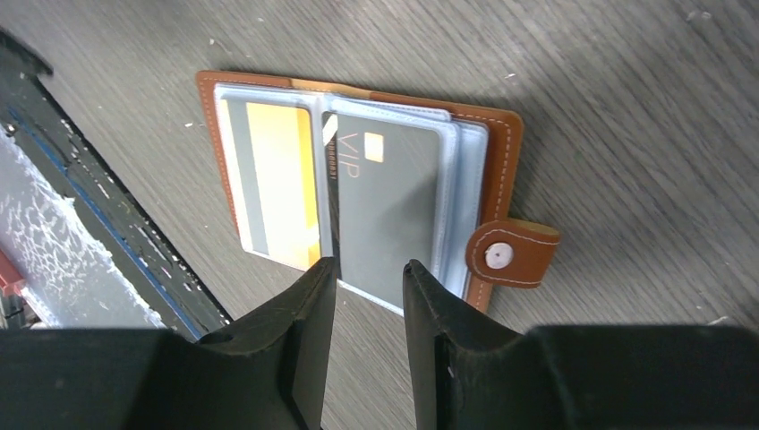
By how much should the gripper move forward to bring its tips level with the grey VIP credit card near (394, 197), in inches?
0.9
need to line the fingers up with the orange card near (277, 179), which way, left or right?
left
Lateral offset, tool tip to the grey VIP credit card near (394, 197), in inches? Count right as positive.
+0.4
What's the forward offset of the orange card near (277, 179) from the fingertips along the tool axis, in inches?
2.2
